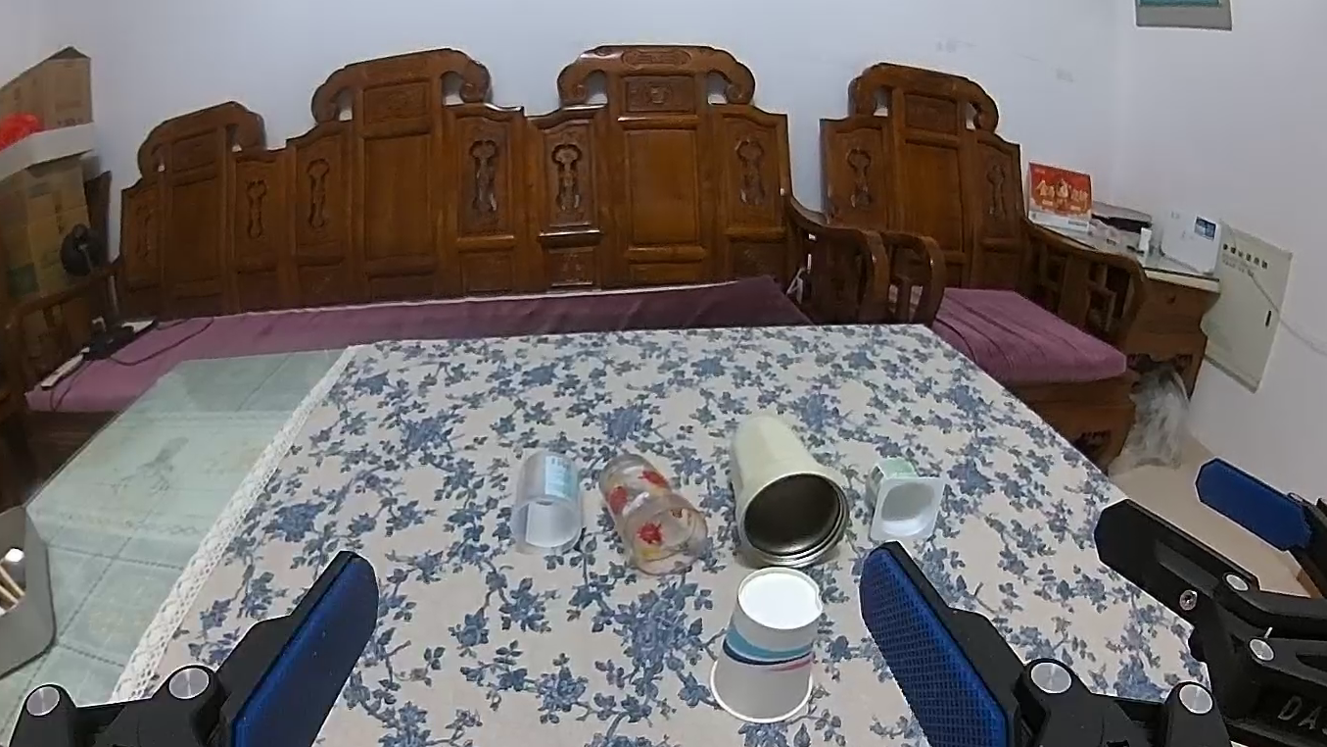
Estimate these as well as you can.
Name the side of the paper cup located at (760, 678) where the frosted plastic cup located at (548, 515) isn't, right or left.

Right.

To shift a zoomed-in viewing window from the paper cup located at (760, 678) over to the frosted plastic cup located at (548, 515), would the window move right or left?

Left.

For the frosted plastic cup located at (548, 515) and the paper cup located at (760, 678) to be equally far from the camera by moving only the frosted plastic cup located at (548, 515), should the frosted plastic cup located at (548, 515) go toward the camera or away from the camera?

Toward the camera.

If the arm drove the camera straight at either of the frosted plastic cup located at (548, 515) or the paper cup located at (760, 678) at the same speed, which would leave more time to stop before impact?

The frosted plastic cup.

